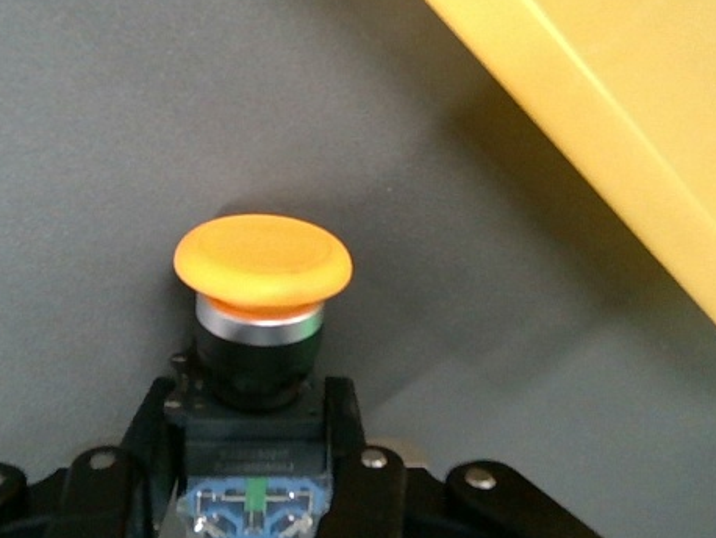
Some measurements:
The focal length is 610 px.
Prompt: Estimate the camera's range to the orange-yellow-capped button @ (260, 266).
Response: approx. 13 cm

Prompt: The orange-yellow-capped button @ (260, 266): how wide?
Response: approx. 4 cm

